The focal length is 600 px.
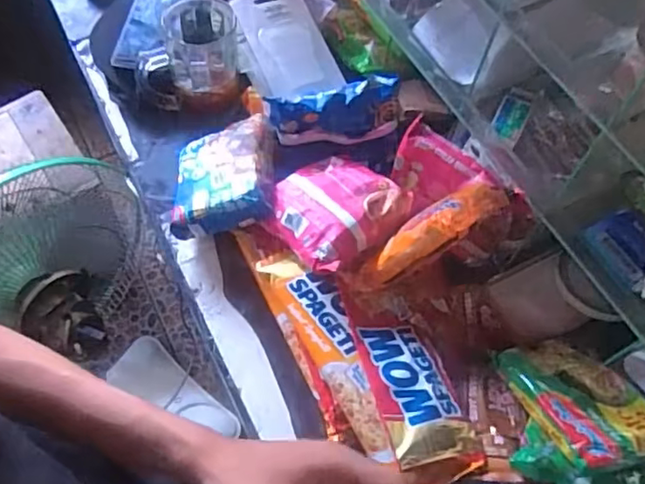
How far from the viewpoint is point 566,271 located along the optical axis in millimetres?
615

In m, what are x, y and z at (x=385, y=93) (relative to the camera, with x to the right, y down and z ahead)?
(0.066, -0.155, 0.635)

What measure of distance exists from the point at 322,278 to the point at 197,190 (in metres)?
0.163

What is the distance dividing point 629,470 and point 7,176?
73.6 centimetres

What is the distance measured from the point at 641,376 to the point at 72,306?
695 millimetres

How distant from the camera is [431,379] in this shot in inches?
21.05

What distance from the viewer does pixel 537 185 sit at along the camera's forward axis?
23.64 inches

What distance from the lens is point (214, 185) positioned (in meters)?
0.612

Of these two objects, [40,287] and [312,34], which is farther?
[40,287]

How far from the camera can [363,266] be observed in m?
0.574

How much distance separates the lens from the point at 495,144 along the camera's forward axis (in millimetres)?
580

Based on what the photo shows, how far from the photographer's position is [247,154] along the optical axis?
2.041ft

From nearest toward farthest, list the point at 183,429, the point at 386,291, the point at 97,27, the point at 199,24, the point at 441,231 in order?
the point at 183,429
the point at 441,231
the point at 386,291
the point at 199,24
the point at 97,27

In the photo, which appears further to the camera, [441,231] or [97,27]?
[97,27]

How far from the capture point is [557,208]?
22.22 inches

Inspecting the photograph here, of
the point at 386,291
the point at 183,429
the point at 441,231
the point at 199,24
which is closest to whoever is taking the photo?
the point at 183,429

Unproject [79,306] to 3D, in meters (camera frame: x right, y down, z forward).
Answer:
(-0.344, 0.091, 0.829)

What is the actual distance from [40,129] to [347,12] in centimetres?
99.4

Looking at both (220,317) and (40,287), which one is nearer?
(220,317)

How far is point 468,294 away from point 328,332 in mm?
176

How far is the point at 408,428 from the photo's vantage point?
0.505m

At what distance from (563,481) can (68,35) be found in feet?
2.531

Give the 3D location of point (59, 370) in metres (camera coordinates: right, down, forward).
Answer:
(-0.188, 0.092, 0.419)
